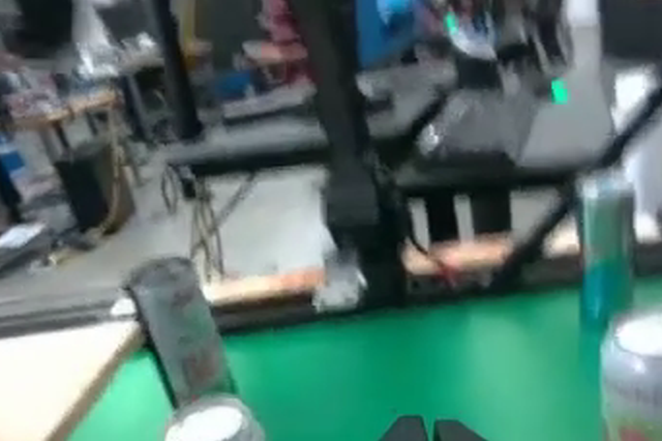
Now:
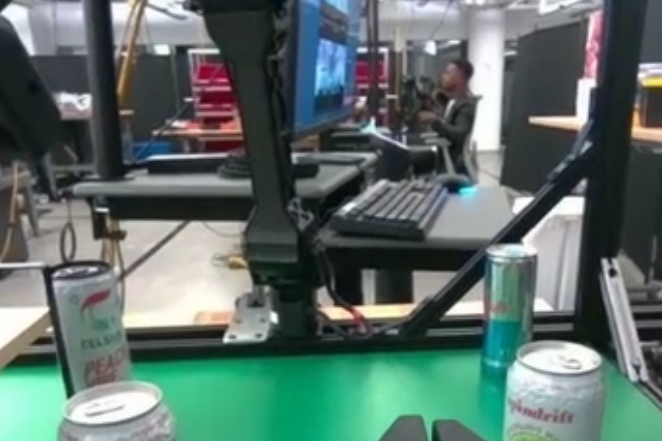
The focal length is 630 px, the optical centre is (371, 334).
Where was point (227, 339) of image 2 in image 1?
[318, 305]
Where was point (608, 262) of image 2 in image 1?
out of view
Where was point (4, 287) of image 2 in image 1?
[118, 241]
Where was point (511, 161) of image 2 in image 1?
[611, 33]
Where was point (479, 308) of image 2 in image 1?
[575, 244]
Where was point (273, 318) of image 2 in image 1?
[361, 280]
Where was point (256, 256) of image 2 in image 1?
[336, 218]
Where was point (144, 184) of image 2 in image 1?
[222, 144]
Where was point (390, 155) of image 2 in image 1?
[472, 67]
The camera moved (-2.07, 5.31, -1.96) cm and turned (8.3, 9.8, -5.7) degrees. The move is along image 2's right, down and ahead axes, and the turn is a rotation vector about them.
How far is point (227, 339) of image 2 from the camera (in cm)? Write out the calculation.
Match in image 1: (318, 305)
Lens distortion: small
Without the rotation = (318, 305) rotated by (-8.3, -9.8, 5.7) degrees = (205, 386)
Shift in y = 386 − 339 = 47 px
Pixels from centre = 386 − 334 = 52 px
Depth = (focal length × move down − pixels from centre × move ahead) / shift = (630 × 5.31 − 52 × (-1.96)) / 47 = (3345.3 − (-101.92)) / 47 = 3447.22 / 47 = 73.3 cm
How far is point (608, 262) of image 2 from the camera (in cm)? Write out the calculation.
Match in image 1: out of view, so can't triangulate
Estimated depth ≈ 73.3 cm
